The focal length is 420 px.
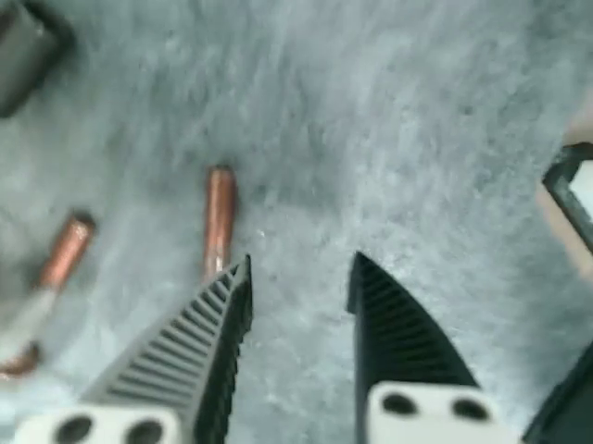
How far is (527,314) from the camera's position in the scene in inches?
6.28

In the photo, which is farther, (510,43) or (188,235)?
(188,235)

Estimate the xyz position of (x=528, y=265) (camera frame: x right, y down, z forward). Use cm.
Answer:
(8.5, 1.5, 15.3)

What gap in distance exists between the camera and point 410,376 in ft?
0.28

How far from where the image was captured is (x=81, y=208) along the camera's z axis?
5.92 inches

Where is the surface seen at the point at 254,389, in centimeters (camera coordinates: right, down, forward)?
(-1.7, 7.0, 17.7)

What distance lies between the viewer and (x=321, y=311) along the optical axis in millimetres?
163

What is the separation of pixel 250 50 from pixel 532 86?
0.09m

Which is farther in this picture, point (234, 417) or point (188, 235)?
point (234, 417)

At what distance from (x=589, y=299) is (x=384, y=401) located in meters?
0.12

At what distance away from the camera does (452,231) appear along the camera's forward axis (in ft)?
0.49

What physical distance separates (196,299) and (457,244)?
95mm

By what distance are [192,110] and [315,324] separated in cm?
9.2

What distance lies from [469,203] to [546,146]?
1.17 inches

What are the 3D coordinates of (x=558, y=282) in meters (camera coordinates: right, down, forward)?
(0.097, 0.022, 0.155)

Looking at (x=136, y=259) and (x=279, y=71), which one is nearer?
(x=279, y=71)

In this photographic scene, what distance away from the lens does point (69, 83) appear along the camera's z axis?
0.14 metres

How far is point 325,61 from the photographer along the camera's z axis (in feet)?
0.43

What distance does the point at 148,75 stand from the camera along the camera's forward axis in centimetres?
13.4

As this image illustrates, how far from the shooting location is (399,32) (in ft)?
0.42

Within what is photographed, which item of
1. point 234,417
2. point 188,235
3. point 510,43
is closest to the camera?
point 510,43

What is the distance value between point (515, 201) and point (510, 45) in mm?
51

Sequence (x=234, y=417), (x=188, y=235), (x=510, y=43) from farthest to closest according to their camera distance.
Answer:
(x=234, y=417), (x=188, y=235), (x=510, y=43)
